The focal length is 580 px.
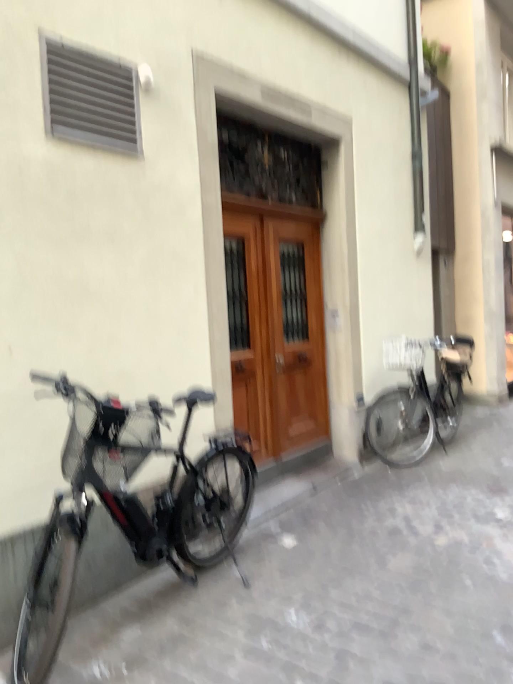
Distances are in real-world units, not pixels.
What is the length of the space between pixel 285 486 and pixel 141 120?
2872 millimetres

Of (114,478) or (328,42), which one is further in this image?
(328,42)

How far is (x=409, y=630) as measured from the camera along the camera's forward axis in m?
2.60

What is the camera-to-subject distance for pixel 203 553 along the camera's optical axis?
3.41 m

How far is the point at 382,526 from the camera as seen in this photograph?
3787mm

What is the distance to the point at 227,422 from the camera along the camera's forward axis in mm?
3719

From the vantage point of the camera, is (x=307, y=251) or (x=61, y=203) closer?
(x=61, y=203)

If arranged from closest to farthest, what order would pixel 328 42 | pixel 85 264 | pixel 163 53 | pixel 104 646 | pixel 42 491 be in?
pixel 104 646
pixel 42 491
pixel 85 264
pixel 163 53
pixel 328 42

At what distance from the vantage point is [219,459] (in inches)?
144

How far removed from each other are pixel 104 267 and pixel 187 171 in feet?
2.94

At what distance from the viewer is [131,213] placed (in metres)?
3.14

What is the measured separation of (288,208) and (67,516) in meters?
3.24

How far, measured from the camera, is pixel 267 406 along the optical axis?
4566 mm

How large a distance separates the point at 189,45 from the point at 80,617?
324 cm

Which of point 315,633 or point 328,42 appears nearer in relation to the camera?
point 315,633

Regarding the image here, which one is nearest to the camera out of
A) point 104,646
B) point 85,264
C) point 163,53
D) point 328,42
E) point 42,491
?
point 104,646

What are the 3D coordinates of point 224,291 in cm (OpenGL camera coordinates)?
(-22, 32, -382)

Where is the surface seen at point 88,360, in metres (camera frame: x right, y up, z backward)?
(-0.86, -0.10, -2.92)

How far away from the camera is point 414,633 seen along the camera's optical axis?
2580 millimetres

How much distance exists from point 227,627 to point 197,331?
64.8 inches

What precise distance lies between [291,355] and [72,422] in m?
2.37

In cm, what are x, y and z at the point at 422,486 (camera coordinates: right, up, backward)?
(130, -116, -456)

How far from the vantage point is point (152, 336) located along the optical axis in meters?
3.24
